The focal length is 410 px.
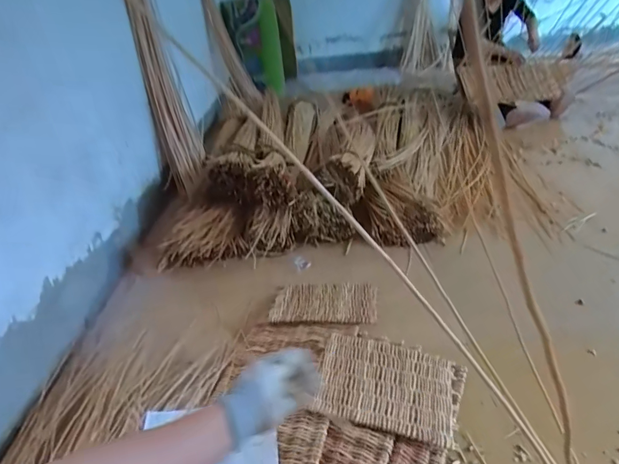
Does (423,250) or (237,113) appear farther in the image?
(237,113)

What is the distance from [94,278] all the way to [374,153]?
4.098 ft

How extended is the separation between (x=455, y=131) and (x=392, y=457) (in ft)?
6.757

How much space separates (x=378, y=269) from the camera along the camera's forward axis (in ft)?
5.211

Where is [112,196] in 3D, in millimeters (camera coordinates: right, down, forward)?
(-674, -121, 1413)

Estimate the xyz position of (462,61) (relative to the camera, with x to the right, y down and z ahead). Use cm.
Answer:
(95.7, -106.8, 258.4)

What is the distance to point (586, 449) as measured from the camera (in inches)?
35.26

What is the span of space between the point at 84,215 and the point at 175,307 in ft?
1.359

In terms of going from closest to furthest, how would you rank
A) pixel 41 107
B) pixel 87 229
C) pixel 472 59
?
pixel 41 107
pixel 87 229
pixel 472 59

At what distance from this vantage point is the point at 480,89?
2595mm

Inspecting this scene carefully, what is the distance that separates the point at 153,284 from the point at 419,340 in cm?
92.2

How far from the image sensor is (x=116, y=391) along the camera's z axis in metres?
1.092

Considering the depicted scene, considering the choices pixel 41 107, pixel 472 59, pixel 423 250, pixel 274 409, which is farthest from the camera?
pixel 472 59

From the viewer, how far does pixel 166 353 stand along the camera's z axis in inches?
48.46

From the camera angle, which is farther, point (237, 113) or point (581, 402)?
point (237, 113)

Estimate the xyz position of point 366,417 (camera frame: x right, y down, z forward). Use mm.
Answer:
(130, 423, 941)

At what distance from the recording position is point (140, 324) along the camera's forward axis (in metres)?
1.328

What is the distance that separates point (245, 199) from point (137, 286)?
0.534m

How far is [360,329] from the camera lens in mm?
1203

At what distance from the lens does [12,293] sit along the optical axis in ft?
3.385

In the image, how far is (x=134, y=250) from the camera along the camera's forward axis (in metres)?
1.577

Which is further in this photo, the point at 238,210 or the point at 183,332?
the point at 238,210

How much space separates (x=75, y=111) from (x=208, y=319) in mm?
722
